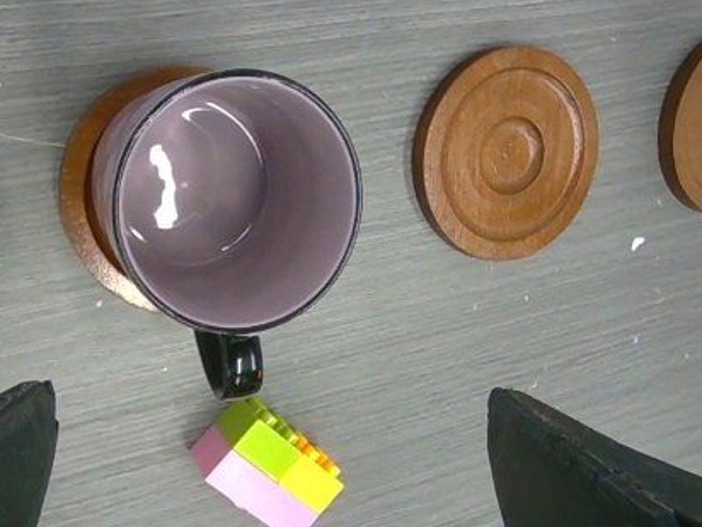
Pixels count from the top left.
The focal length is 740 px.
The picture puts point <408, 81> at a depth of 37.1 centimeters.
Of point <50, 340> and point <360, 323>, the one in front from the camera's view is point <50, 340>.
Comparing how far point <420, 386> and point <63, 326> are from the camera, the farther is point <420, 386>.
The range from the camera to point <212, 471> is 33.5 centimeters.
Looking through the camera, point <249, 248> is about 32.5 centimeters away.
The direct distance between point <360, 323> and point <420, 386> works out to 5.6 centimeters.
